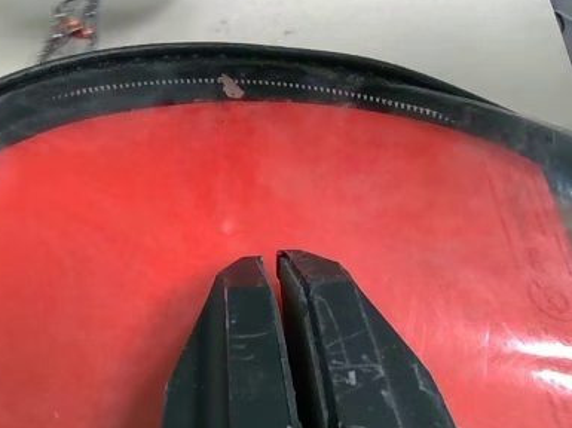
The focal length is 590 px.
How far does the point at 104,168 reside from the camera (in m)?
0.120

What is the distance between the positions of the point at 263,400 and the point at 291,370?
0.011 m

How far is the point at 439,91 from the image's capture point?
13.8cm

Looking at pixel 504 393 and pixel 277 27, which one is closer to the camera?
pixel 504 393

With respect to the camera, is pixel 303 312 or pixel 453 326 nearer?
pixel 303 312

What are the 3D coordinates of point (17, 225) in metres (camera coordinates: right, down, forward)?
(-0.053, 0.002, 0.111)

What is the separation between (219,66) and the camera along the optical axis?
5.22 inches

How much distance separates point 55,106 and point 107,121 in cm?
1.2

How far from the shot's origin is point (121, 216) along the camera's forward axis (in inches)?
4.49

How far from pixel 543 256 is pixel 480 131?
31 millimetres

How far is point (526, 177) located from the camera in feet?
0.423

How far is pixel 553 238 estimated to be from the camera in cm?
12.2

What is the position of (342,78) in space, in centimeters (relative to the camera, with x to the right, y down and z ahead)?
(1.3, -3.2, 13.8)

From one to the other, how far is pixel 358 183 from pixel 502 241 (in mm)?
30

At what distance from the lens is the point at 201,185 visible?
0.121m

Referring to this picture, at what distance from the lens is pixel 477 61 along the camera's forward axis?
7.18 inches

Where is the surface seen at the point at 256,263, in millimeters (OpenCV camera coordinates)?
(-5, 9, 101)

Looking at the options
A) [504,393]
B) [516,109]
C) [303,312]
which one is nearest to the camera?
[303,312]

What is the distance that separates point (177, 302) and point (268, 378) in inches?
1.69

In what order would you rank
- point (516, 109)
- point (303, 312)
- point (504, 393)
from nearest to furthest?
point (303, 312) → point (504, 393) → point (516, 109)

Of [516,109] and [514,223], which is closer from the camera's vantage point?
[514,223]

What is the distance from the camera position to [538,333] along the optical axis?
4.39 inches
